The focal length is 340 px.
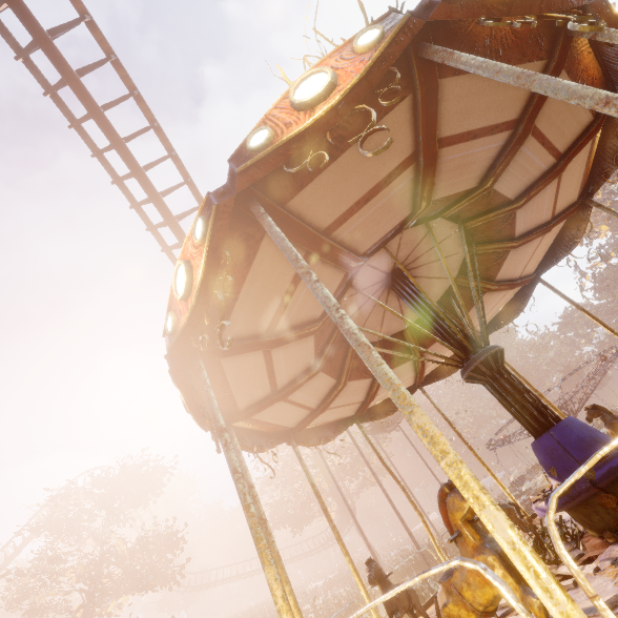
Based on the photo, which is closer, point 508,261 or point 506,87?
point 506,87

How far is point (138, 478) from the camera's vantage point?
2775 centimetres

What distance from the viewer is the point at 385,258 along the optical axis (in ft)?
17.3

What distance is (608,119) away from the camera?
191 inches

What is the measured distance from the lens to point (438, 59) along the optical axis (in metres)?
2.62

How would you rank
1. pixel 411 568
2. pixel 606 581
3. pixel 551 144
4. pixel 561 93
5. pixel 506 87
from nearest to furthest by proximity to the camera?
pixel 561 93 < pixel 606 581 < pixel 506 87 < pixel 551 144 < pixel 411 568

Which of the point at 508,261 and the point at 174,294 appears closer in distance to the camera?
the point at 174,294

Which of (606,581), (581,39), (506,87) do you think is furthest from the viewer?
(581,39)

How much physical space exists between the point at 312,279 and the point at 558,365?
8208 cm

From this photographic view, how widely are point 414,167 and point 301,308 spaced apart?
2046mm

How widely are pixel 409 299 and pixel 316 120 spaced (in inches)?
148

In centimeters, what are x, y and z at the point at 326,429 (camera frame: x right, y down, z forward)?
(39, 273, 768)

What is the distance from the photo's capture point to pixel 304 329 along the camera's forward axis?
4.48 metres

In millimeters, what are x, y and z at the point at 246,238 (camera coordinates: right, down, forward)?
(-605, -686, 3239)

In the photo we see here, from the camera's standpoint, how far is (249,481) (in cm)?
474

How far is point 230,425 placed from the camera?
5.30m

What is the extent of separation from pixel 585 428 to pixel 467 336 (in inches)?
67.7

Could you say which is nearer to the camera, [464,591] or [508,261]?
[464,591]

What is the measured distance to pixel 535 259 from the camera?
6724 mm

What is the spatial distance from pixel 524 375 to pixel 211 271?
3228 inches

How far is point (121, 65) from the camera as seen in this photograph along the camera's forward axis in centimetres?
966

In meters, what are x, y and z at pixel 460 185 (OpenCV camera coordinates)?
(1.89, -1.54, 4.14)

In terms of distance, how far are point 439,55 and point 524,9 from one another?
86 centimetres
